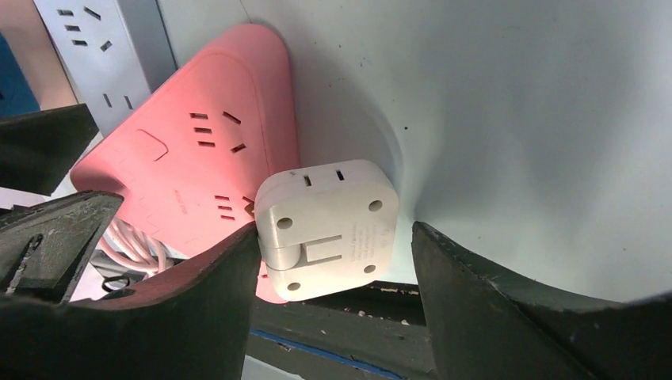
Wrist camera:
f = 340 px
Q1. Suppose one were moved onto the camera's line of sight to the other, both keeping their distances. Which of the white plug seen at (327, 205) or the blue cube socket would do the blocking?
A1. The white plug

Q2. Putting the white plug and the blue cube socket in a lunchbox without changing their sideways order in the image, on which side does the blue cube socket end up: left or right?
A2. Left

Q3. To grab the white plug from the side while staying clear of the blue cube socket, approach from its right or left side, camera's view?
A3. Right

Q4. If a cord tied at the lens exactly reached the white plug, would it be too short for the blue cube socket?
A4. Yes

